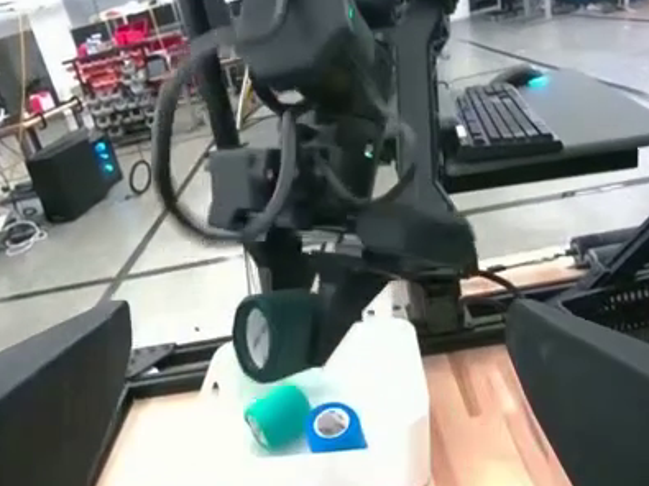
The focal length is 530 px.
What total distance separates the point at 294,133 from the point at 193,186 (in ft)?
13.030

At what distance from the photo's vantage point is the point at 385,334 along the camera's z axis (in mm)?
526

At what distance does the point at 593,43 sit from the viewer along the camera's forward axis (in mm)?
5064

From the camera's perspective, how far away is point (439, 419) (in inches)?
19.82

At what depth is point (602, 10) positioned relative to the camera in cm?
597.7

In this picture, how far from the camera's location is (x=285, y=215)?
1.040ft

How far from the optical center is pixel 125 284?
113.89 inches

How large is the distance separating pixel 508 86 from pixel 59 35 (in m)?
5.078

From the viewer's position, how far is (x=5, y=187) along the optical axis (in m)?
4.158

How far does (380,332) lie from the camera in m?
0.528

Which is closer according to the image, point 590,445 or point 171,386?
point 590,445

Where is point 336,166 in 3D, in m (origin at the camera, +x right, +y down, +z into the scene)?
(0.006, -0.045, 0.314)

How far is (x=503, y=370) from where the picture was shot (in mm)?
547

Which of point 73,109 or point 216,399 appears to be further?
point 73,109

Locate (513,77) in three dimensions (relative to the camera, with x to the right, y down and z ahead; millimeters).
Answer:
(429, -379, 1249)

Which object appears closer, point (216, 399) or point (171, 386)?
point (216, 399)

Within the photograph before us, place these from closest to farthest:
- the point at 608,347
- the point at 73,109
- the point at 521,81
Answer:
the point at 608,347 < the point at 521,81 < the point at 73,109

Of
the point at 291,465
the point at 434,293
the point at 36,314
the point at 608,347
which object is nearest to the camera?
the point at 608,347

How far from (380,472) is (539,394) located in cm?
35.4

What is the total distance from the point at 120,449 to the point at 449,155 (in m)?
0.673

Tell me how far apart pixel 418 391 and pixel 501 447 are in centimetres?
9.4

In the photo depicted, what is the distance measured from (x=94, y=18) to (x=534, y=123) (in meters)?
5.316

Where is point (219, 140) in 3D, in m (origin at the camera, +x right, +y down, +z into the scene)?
(-0.205, -0.199, 1.010)
